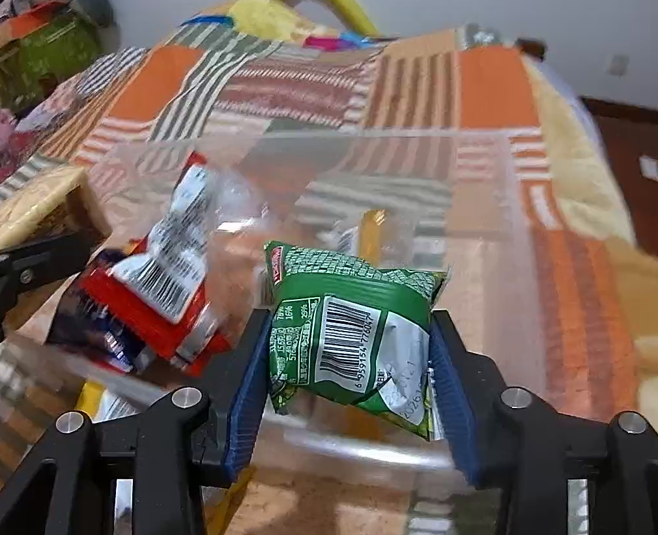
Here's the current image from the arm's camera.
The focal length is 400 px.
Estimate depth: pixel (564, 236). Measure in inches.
The depth is 8.5in.
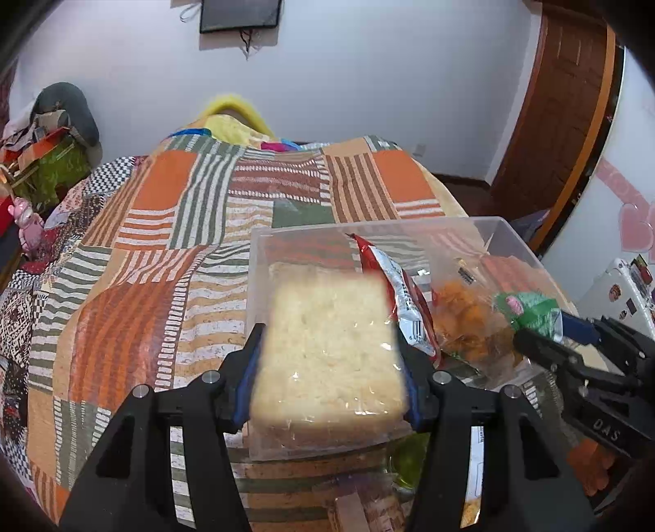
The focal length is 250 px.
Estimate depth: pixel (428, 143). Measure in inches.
The depth is 60.2in.
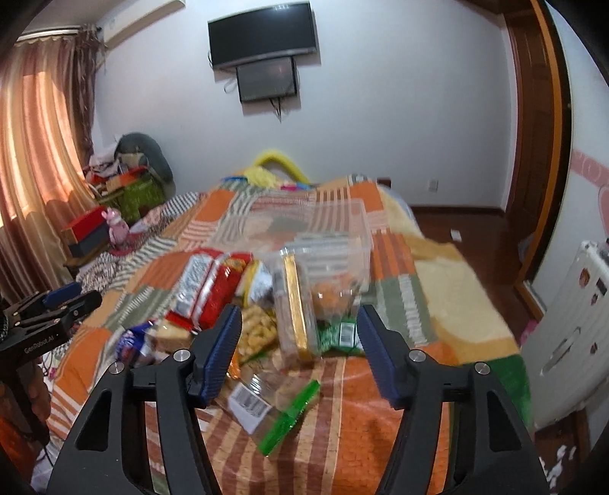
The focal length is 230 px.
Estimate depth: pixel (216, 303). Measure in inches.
The depth is 10.0in.
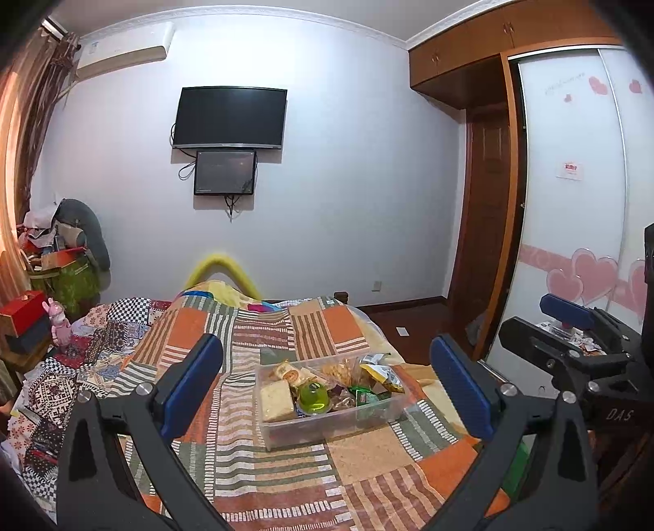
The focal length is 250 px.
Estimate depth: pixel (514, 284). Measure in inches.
The depth is 42.7in.
